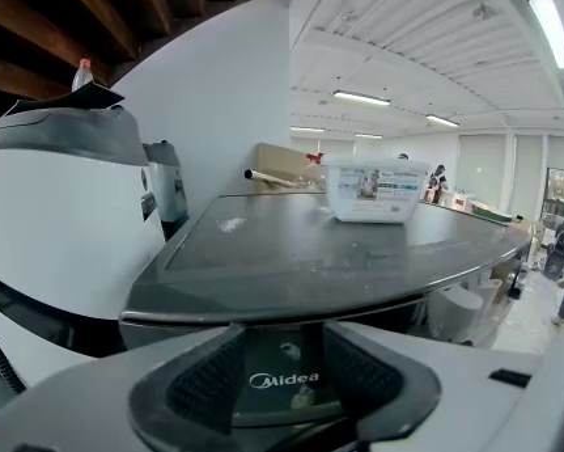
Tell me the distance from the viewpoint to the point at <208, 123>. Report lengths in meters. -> Roughly 1.285 m
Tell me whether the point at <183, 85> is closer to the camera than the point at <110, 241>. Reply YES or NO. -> NO
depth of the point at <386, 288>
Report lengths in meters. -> Roughly 0.125 m
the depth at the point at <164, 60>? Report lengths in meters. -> Roughly 1.032 m
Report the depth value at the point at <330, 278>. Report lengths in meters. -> Roughly 0.143 m
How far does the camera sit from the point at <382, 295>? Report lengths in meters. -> Roughly 0.119 m
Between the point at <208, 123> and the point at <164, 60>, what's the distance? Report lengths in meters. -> Roughly 0.591 m
